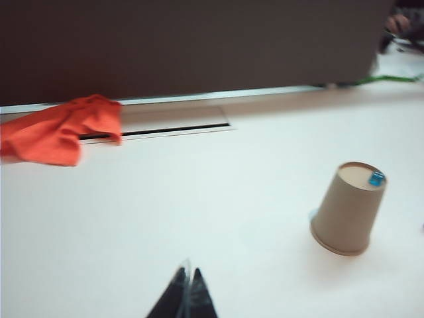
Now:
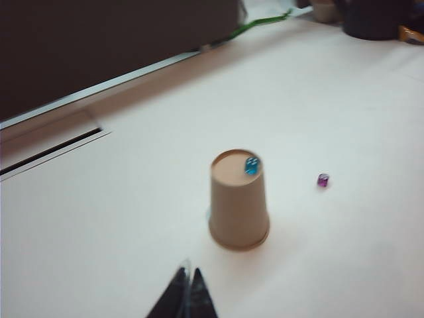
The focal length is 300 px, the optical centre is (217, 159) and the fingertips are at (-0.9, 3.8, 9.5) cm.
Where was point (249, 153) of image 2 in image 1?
[376, 169]
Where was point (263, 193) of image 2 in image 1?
[376, 209]
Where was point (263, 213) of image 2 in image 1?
[369, 228]
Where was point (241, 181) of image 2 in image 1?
[364, 187]
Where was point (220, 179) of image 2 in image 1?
[344, 179]
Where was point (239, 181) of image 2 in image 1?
[362, 186]
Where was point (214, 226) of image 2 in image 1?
[317, 225]
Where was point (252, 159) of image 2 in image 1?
[378, 174]
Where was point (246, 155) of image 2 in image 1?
[372, 170]
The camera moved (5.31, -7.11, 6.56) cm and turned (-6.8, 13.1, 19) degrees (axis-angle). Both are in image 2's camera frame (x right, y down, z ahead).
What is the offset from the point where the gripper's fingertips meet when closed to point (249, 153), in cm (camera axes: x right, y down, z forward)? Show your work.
Match in image 1: (376, 169)
Lens distortion: small
With the camera's turn undone = (376, 169) rotated by (6.8, -13.1, -19) degrees = (288, 97)
Shift in y = 97 − 153 = -56 px
Pixels from centre = 97 − 159 = -62 px
Depth = (focal length × move down − pixels from centre × move ahead) / shift = (300 × (-7.11) − (-62) × 6.56) / (-56) = (-2133 − (-406.72)) / (-56) = -1726.28 / (-56) = 30.8 cm
Right of the camera = (x − centre x) × depth / focal length = (249 − 217) × 30.8 / 300 = 3.3 cm
Down from the camera = (y − centre y) × depth / focal length = (153 − 159) × 30.8 / 300 = -0.6 cm
From the fingertips = (right, down, depth) − fingertips = (3.3, -0.6, 30.8) − (-0.9, 3.8, 9.5) = (4.2, -4.4, 21.3) cm
Between the fingers? no
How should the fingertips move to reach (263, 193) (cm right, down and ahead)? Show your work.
Match in image 1: (376, 209)
Lens distortion: small
With the camera's turn undone = (376, 209) rotated by (6.8, -13.1, -19) degrees = (298, 132)
Shift in y = 132 − 193 = -61 px
Pixels from centre = 132 − 159 = -27 px
Depth = (focal length × move down − pixels from centre × move ahead) / shift = (300 × (-7.11) − (-27) × 6.56) / (-61) = (-2133 − (-177.12)) / (-61) = -1955.88 / (-61) = 32.1 cm
Right of the camera = (x − centre x) × depth / focal length = (263 − 217) × 32.1 / 300 = 4.9 cm
Down from the camera = (y − centre y) × depth / focal length = (193 − 159) × 32.1 / 300 = 3.6 cm
From the fingertips = (right, down, depth) − fingertips = (4.9, 3.6, 32.1) − (-0.9, 3.8, 9.5) = (5.8, -0.2, 22.6) cm
Between the fingers? no
